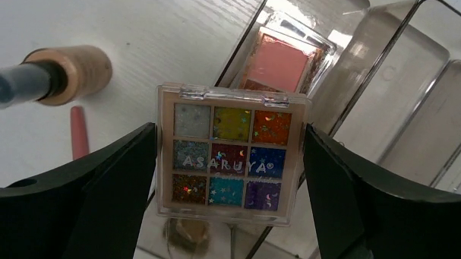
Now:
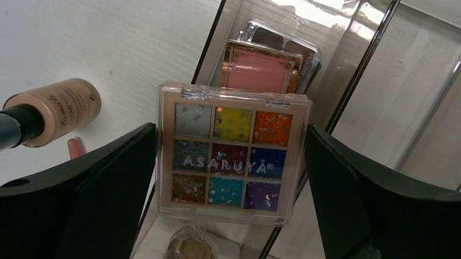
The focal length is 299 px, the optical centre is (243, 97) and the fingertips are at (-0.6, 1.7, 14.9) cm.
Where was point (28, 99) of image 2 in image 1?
[55, 56]
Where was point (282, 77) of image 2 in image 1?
[301, 68]
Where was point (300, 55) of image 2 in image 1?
[319, 49]
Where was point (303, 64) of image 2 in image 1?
[318, 58]
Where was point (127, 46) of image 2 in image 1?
[150, 21]
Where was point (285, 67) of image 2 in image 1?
[306, 58]
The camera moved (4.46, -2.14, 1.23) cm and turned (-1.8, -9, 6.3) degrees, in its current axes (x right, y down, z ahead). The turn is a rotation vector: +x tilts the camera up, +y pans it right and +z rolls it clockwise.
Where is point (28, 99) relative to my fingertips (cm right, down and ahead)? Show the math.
In image 1: (55, 56)
Lens distortion: small
With the camera's turn undone = (55, 56) rotated by (1.8, 9, -6.3) degrees = (111, 67)
Disparity in x = 111 - 28 = 83 px
Pixels from centre = 111 - 243 = -132 px
Depth = (focal length * move right - pixels from centre * move ahead) / disparity = (299 * 4.46 - (-132) * 1.23) / 83 = (1333.54 - (-162.36)) / 83 = 1495.9 / 83 = 18.0 cm
Right of the camera ~ -13.1 cm
Down from the camera ~ 0.1 cm
Offset = (right, down, depth) - fingertips = (-13.1, 0.1, 18.0) - (-0.6, 1.7, 14.9) = (-12.5, -1.6, 3.1) cm
Would closing now pinch that exact spot? no
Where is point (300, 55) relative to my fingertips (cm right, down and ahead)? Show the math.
In image 1: (319, 49)
Lens distortion: small
With the camera's turn undone = (319, 49) rotated by (1.8, 9, -6.3) degrees = (365, 25)
Disparity in x = 365 - 300 = 65 px
Pixels from centre = 365 - 243 = 122 px
Depth = (focal length * move right - pixels from centre * move ahead) / disparity = (299 * 4.46 - 122 * 1.23) / 65 = (1333.54 - 150.06) / 65 = 1183.48 / 65 = 18.2 cm
Right of the camera = (x - centre x) * depth / focal length = (300 - 243) * 18.2 / 299 = 3.5 cm
Down from the camera = (y - centre y) * depth / focal length = (55 - 97) * 18.2 / 299 = -2.6 cm
Offset = (right, down, depth) - fingertips = (3.5, -2.6, 18.2) - (-0.6, 1.7, 14.9) = (4.1, -4.3, 3.3) cm
Would closing now pinch that exact spot? no
